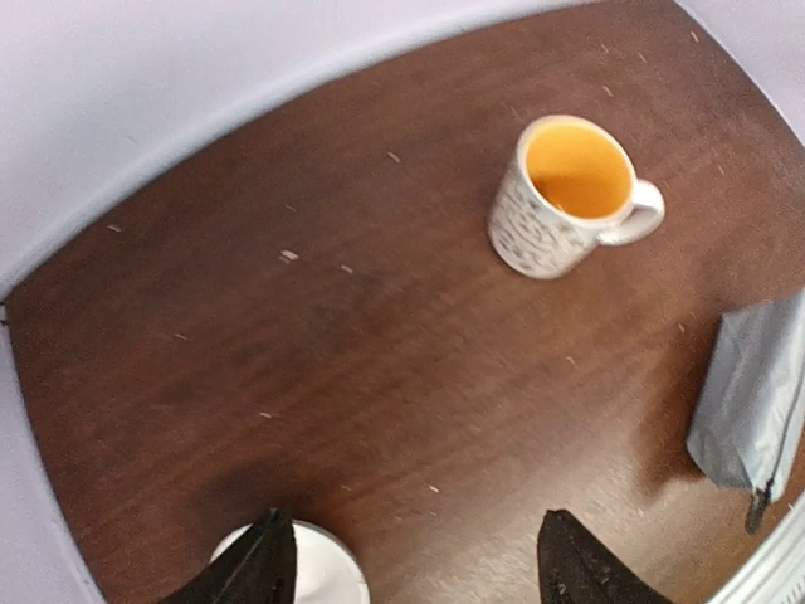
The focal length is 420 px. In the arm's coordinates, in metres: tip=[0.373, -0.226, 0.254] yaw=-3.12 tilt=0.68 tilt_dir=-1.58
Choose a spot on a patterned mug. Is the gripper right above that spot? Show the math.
Patterned mug: pixel (588, 201)
Spot straight below the gripper: (410, 457)
Gap right in the picture ~ 0.139 m
Gap up in the picture ~ 0.196 m
Picture right, in the arm's axes = (cos(yaw), sin(yaw)) = (cos(-3.12), sin(-3.12)) = (-1.000, -0.022)
Picture up, in the arm's axes = (-sin(yaw), cos(yaw)) = (0.022, -1.000)
Move = gap right * picture right + gap up * picture up = 0.139 * (-1.000, -0.022) + 0.196 * (0.022, -1.000) = (-0.135, -0.199) m
Goal = tip + move = (0.373, -0.226) + (-0.135, -0.199) = (0.238, -0.425) m
Distance to move = sqrt((-0.135)**2 + (-0.199)**2) = 0.240 m
Lined up (within 0.02 m)? 0.240 >= 0.02, so no
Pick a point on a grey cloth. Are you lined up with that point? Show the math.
Grey cloth: pixel (745, 433)
Spot straight below the gripper: (410, 457)
Gap right in the picture ~ 0.286 m
Gap up in the picture ~ 0.002 m
Picture right, in the arm's axes = (cos(yaw), sin(yaw)) = (cos(-3.12), sin(-3.12)) = (-1.000, -0.022)
Picture up, in the arm's axes = (-sin(yaw), cos(yaw)) = (0.022, -1.000)
Move = gap right * picture right + gap up * picture up = 0.286 * (-1.000, -0.022) + 0.002 * (0.022, -1.000) = (-0.286, -0.008) m
Goal = tip + move = (0.373, -0.226) + (-0.286, -0.008) = (0.087, -0.234) m
Distance to move = sqrt((-0.286)**2 + (-0.008)**2) = 0.286 m
Lined up (within 0.02 m)? 0.286 >= 0.02, so no
